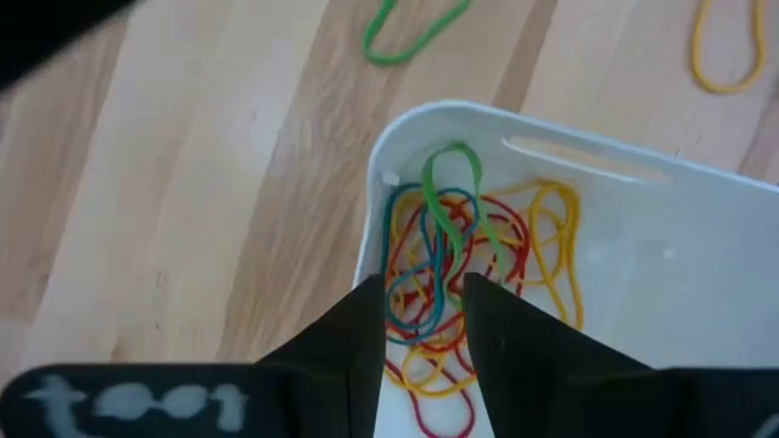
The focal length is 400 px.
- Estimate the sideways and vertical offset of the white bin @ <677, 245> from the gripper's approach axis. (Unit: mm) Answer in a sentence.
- The sideways and vertical offset from the gripper's axis to the white bin @ <677, 245> is 130 millimetres to the right and 20 millimetres down.
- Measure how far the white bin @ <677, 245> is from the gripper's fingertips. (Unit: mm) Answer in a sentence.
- Distance from the claw tips to the white bin @ <677, 245> is estimated at 154 millimetres.
